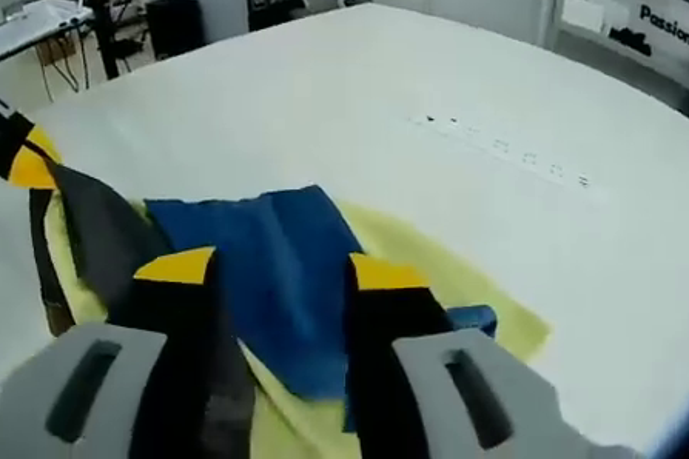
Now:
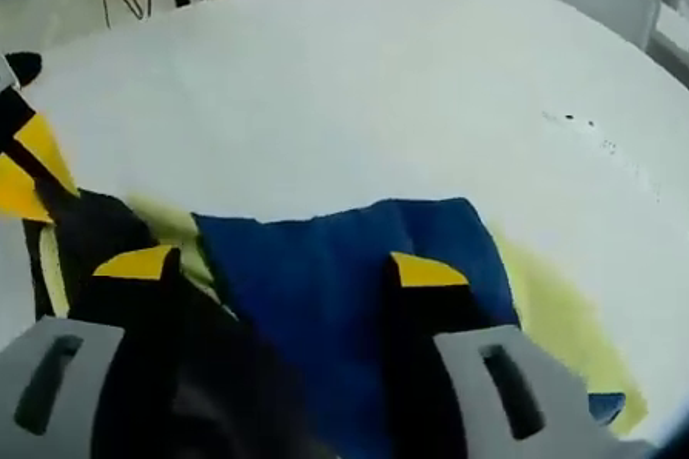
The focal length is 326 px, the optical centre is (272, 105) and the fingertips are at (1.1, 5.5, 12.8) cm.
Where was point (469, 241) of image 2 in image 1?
[319, 211]
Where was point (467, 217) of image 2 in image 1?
[318, 197]
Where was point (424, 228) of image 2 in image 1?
[287, 208]
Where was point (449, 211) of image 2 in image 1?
[305, 195]
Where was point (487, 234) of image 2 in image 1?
[333, 205]
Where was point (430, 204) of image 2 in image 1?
[293, 191]
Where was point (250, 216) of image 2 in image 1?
[179, 198]
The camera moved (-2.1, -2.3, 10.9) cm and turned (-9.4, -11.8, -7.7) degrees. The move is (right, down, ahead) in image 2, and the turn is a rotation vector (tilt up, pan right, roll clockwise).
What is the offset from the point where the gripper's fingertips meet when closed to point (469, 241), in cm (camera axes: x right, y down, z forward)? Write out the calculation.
Match in image 1: (319, 211)
Lens distortion: too large to triangulate
Depth ≈ 13.3 cm
Right of the camera ≈ 10.0 cm
Down from the camera ≈ 6.9 cm
From the fingertips = (right, down, depth) - fingertips = (10.0, 6.9, 13.3) - (1.1, 5.5, 12.8) = (8.9, 1.4, 0.5) cm
Between the fingers? no
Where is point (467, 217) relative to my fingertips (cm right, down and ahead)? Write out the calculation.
Match in image 1: (318, 197)
Lens distortion: too large to triangulate
Depth ≈ 14.4 cm
Right of the camera ≈ 10.4 cm
Down from the camera ≈ 6.0 cm
From the fingertips = (right, down, depth) - fingertips = (10.4, 6.0, 14.4) - (1.1, 5.5, 12.8) = (9.3, 0.5, 1.6) cm
Between the fingers? no
